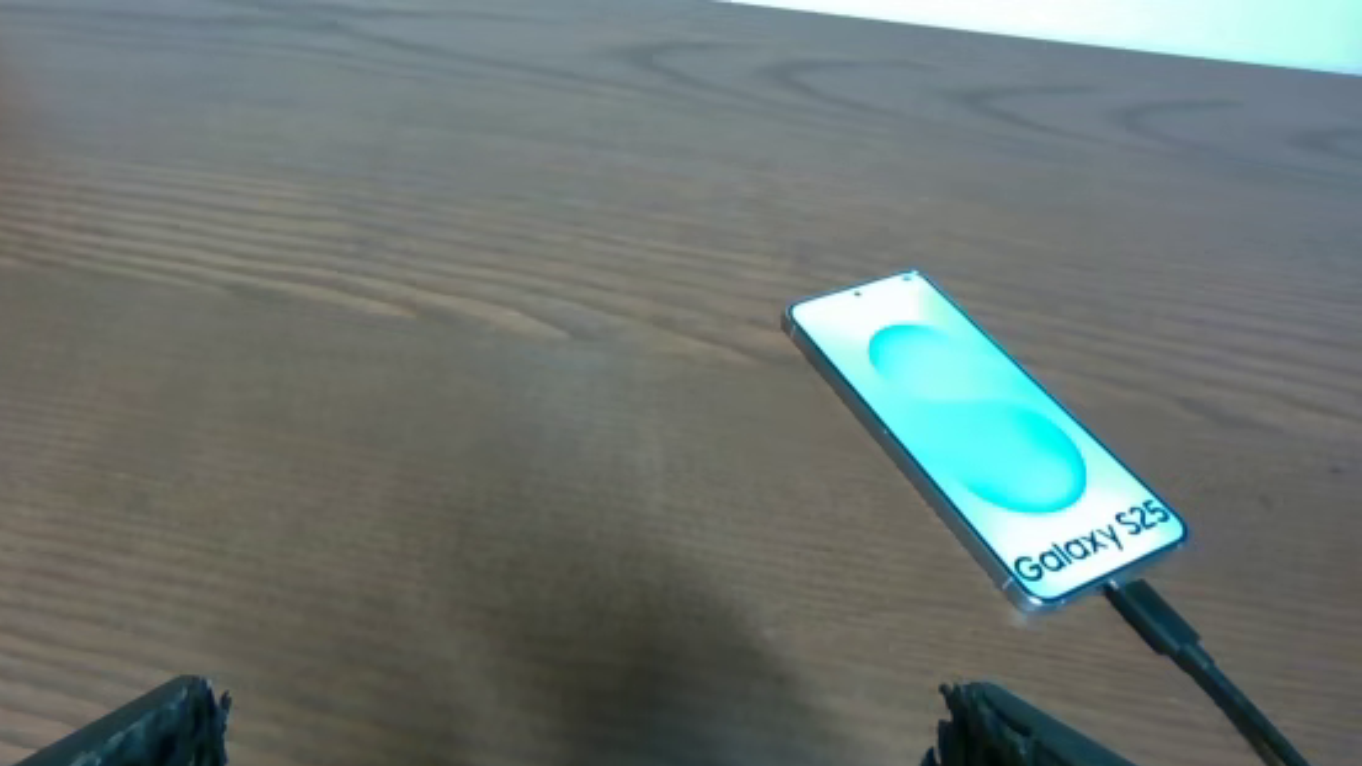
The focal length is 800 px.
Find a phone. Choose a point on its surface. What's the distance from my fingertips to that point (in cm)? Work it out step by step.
Where the fingertips would meet: pixel (573, 727), depth ~ 9.5 cm
Phone: pixel (1057, 518), depth ~ 25.9 cm
Forward = object depth - fingertip depth = 25.9 - 9.5 = 16.4 cm
Right of the fingertips ~ 15.6 cm
Down from the fingertips ~ -1.0 cm
Distance = sqrt(forward**2 + right**2 + down**2) = sqrt(16.4**2 + 15.6**2 + (-1.0)**2) = 22.7 cm
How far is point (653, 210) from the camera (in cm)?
37.0
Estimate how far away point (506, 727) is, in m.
0.213
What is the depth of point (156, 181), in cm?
36.4
